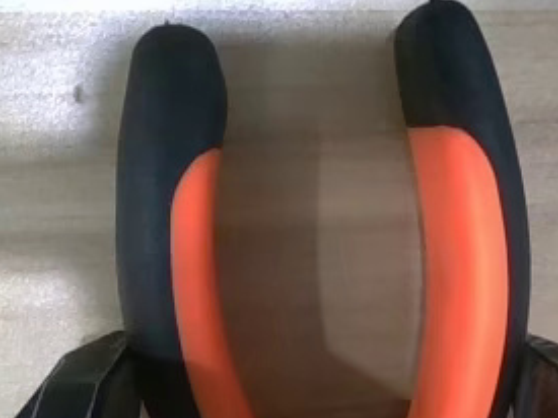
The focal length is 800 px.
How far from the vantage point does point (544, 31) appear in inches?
4.71

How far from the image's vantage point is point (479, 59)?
0.361ft

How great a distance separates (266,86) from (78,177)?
30 mm

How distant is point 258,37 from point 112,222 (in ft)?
0.11

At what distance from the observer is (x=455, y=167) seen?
0.11m

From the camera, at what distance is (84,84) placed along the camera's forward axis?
11.5cm

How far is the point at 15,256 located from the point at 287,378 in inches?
1.73

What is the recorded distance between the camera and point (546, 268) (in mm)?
122

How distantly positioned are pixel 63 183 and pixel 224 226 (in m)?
0.02

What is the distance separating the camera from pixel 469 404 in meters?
0.11

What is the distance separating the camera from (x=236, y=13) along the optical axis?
0.12 metres

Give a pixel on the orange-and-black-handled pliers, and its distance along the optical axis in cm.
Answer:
(445, 299), 11.3 cm

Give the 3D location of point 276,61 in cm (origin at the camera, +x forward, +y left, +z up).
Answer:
(11.8, 0.0, 2.0)

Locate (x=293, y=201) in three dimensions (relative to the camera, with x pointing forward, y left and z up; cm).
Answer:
(11.9, -0.2, 0.1)

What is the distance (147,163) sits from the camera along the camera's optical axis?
0.10m
